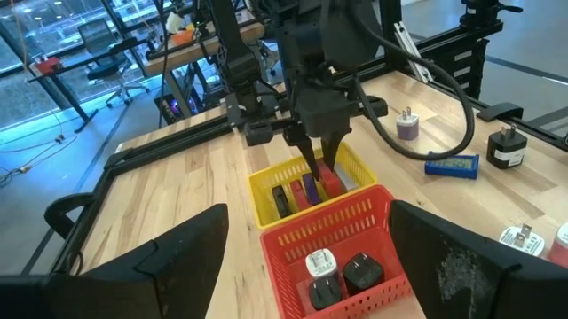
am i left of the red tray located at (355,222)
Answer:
Yes
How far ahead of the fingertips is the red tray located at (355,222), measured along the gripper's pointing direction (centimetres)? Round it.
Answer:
About 20 centimetres
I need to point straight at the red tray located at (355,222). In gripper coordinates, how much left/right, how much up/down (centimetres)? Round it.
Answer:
Right by 7 centimetres, down by 13 centimetres
